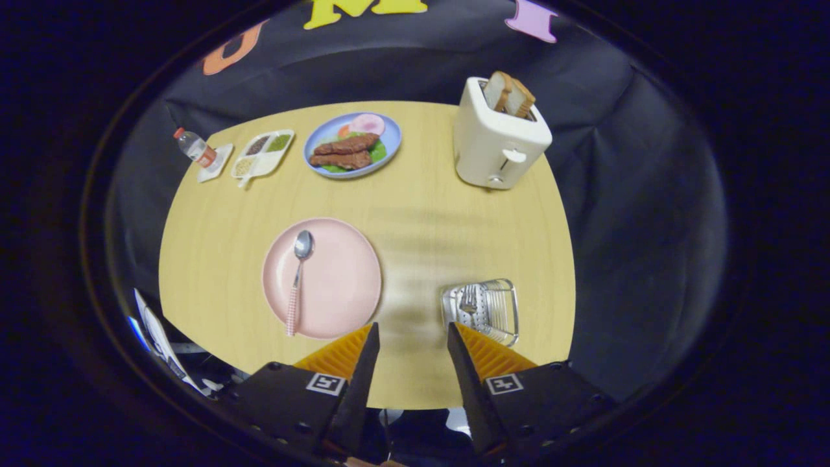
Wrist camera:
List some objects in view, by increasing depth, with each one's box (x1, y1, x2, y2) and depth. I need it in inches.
bread slice: [505, 78, 536, 119], 9.6 in
white toaster: [453, 77, 552, 189], 10.5 in
pink plate: [263, 218, 381, 339], 11.8 in
silver spoon: [286, 230, 314, 336], 12.0 in
brown cooked meat: [309, 150, 372, 170], 13.4 in
white divided tray: [231, 129, 294, 178], 13.5 in
brown cooked meat: [314, 133, 379, 155], 13.6 in
blue plate: [303, 112, 401, 179], 15.3 in

